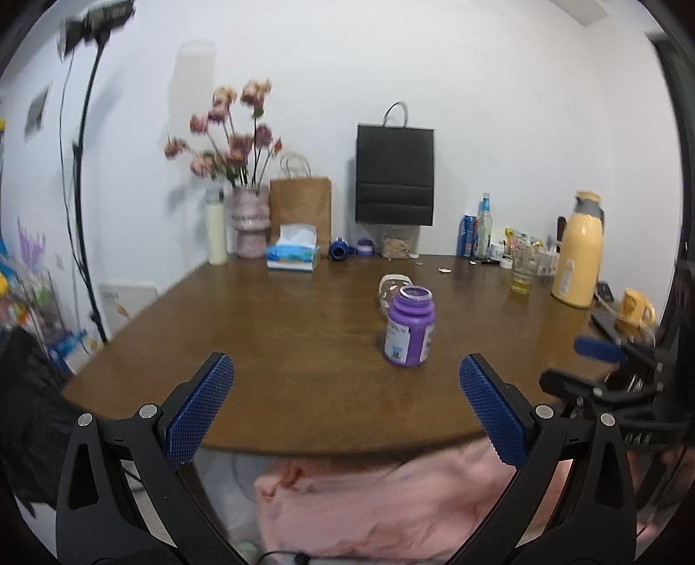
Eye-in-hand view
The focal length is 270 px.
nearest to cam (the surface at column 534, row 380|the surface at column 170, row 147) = the surface at column 534, row 380
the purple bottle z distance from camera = 32 centimetres
